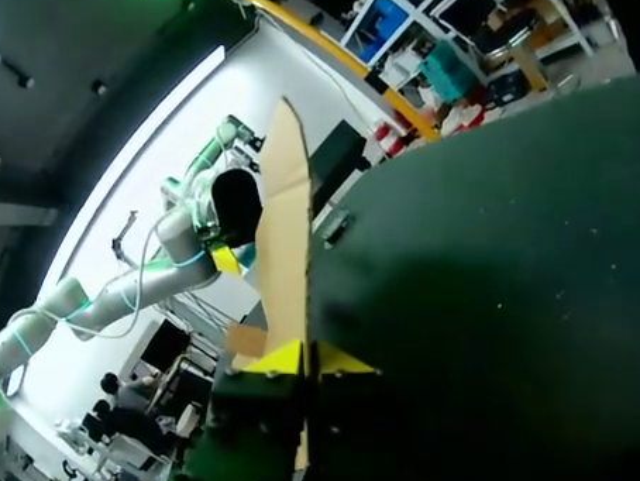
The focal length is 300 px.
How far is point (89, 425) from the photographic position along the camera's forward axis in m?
2.244

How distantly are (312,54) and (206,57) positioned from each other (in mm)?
1260

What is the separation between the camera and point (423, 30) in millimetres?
2132

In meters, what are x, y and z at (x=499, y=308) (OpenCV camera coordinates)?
(0.129, 0.049, 0.180)

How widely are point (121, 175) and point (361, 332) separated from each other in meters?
3.467

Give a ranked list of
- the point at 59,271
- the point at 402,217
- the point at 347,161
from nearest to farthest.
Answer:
the point at 402,217 < the point at 347,161 < the point at 59,271

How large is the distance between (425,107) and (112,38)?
357.4 centimetres

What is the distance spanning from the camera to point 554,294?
0.144 m

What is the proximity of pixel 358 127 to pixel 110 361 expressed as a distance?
421.1 centimetres

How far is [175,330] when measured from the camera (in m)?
1.826

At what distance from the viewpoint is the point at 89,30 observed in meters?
1.579

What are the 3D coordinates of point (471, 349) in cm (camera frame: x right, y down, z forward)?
(10.7, 7.7, 17.8)

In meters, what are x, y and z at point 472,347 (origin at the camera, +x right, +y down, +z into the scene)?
(0.107, 0.075, 0.177)

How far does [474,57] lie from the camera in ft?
6.786

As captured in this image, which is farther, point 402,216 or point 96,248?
point 96,248

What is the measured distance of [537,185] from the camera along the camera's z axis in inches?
8.39

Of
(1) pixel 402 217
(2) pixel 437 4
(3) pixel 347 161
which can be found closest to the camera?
(1) pixel 402 217

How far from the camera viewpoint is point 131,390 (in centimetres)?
213.3

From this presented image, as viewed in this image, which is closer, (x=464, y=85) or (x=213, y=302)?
(x=464, y=85)

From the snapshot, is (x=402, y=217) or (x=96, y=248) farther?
(x=96, y=248)

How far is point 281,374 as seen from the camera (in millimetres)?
82

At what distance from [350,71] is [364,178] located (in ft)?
9.606

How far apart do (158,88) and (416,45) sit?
2.793 meters
